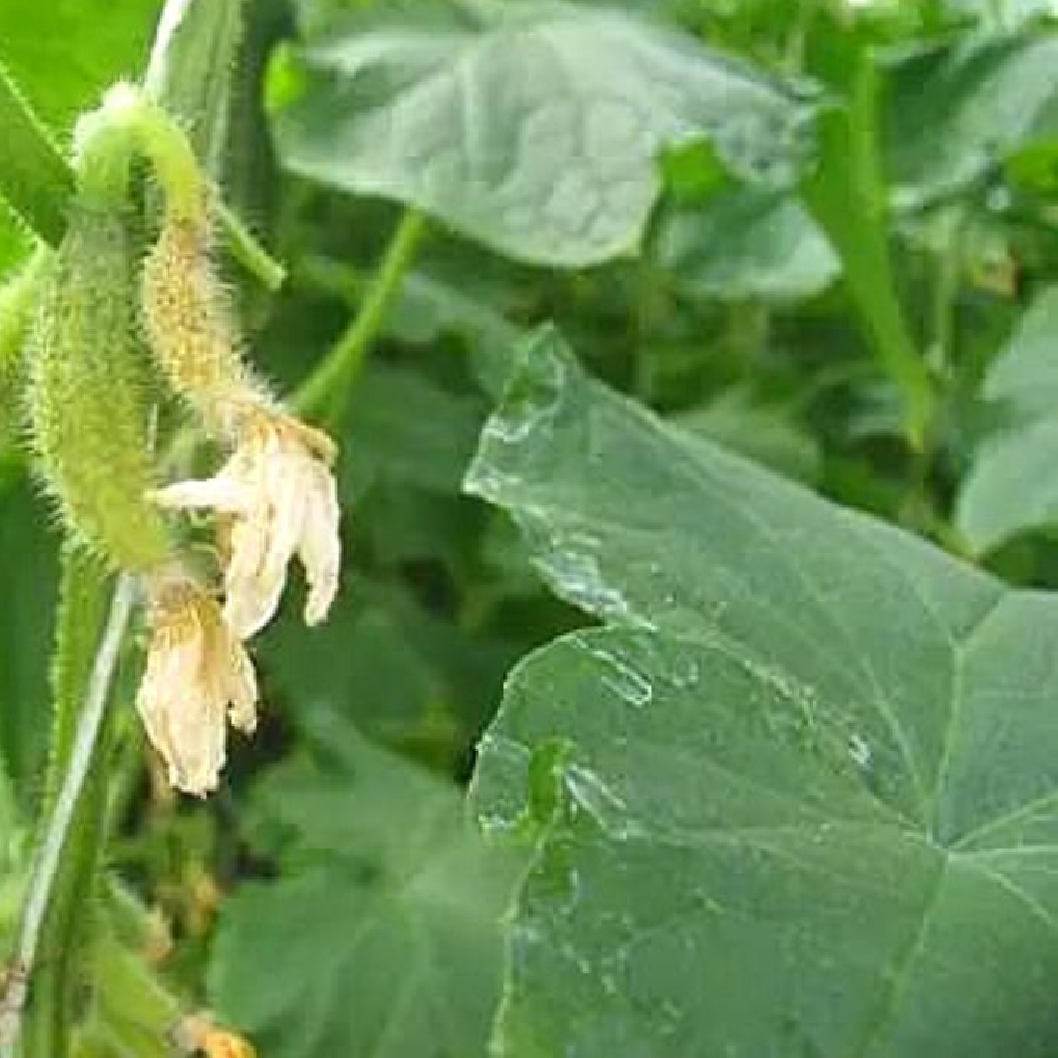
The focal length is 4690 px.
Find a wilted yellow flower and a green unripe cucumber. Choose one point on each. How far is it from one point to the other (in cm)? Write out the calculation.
Wilted yellow flower: at (272, 517), depth ≈ 54.1 cm
Green unripe cucumber: at (94, 393), depth ≈ 57.5 cm
Difference across the image ≈ 2.6 cm
Depth difference = 57.5 − 54.1 = 3.4 cm
Total distance = √(difference across the image² + depth difference²) = √(2.6² + 3.4²) = 4.3 cm
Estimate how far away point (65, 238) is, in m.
0.589
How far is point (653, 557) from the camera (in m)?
0.640
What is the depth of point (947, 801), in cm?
61.1
